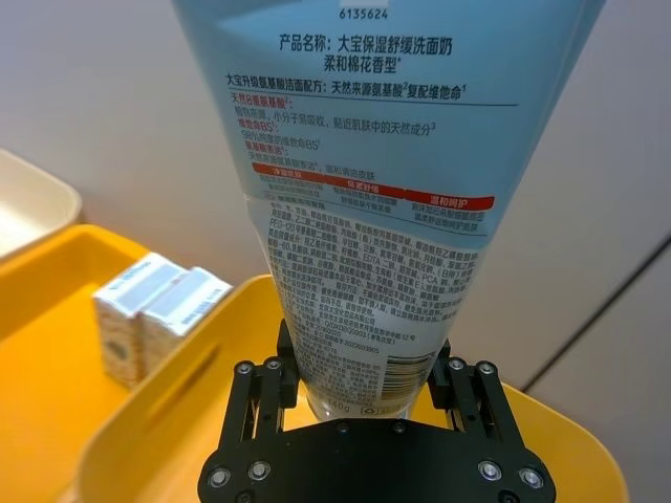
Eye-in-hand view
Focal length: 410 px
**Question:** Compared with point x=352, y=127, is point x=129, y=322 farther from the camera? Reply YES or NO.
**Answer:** YES

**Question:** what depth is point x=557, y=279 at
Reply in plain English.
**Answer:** It's 0.256 metres away.

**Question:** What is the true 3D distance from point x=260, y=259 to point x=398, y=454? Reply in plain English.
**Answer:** Around 0.258 metres, point to point.

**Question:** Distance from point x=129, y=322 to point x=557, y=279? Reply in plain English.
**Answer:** Estimated: 0.286 metres.

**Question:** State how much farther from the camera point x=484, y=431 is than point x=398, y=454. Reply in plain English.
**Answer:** 0.024 metres behind.

